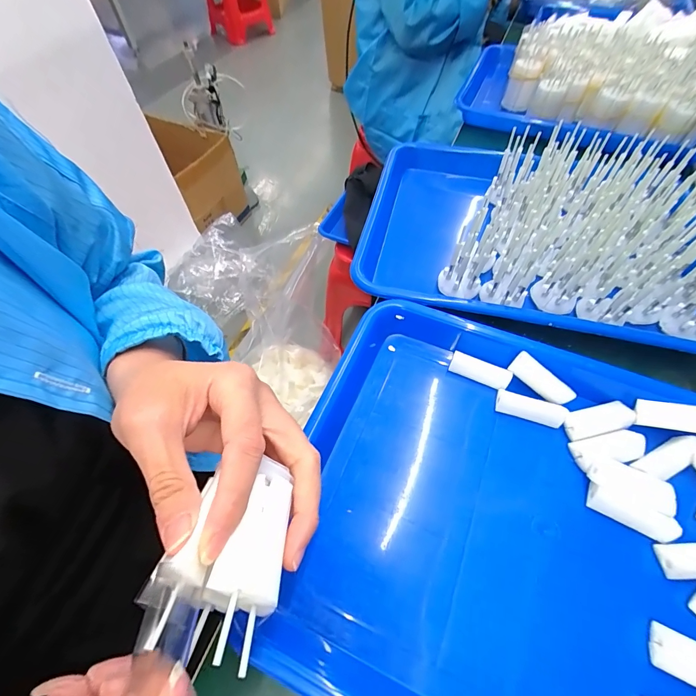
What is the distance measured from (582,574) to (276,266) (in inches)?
45.89

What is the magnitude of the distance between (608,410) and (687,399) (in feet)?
0.158

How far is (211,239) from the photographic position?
118.2cm

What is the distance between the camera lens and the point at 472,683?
18.6 cm

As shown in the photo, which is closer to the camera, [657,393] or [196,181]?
[657,393]

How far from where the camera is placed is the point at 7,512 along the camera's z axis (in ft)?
0.492

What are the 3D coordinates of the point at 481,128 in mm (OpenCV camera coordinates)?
(193, -316, 505)

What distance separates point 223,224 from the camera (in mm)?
1180

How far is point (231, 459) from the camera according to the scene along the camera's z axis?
0.482ft

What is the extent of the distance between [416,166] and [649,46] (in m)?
0.393

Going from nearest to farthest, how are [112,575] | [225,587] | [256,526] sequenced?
[225,587], [256,526], [112,575]

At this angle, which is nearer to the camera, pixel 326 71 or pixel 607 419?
pixel 607 419

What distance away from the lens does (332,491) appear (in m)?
0.237

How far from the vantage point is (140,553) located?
24.8 centimetres

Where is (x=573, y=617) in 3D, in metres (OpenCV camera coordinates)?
(0.130, 0.156, 0.202)

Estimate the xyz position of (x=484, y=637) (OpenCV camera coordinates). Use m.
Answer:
(0.077, 0.163, 0.198)

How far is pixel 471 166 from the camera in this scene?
42.5 cm

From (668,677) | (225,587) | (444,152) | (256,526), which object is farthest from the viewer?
(444,152)

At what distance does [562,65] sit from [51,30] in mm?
1061

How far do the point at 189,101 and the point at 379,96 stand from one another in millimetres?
1000

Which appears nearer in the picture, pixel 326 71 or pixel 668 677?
pixel 668 677

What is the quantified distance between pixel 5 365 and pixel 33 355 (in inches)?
0.43

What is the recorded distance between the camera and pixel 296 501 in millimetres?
164
